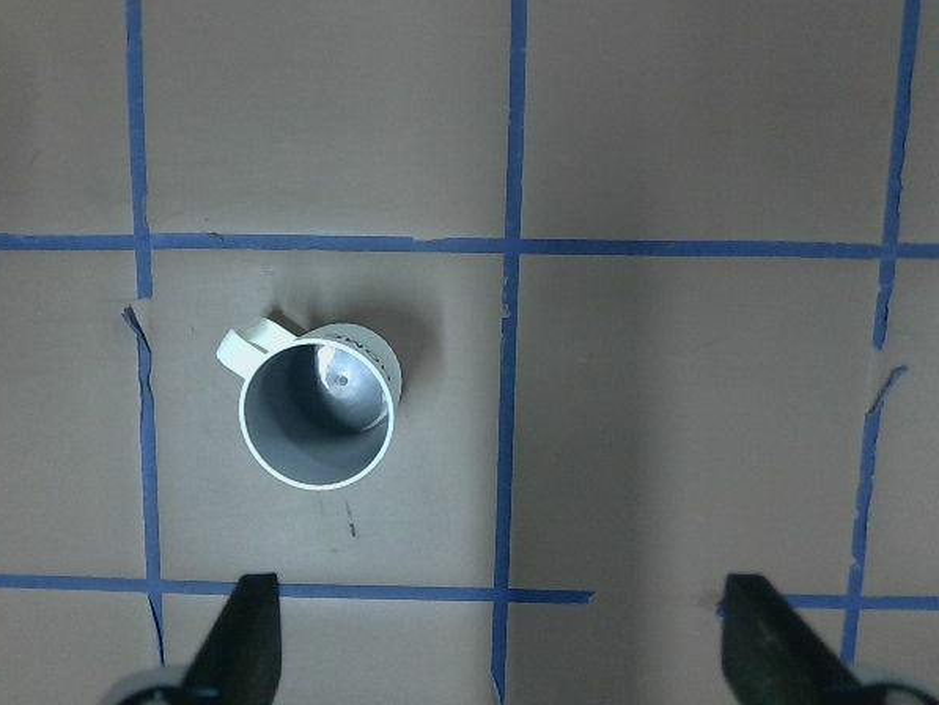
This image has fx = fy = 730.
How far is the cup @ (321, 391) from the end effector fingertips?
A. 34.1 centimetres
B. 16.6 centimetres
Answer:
A.
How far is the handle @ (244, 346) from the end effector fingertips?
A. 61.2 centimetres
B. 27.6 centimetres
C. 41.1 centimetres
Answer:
B.
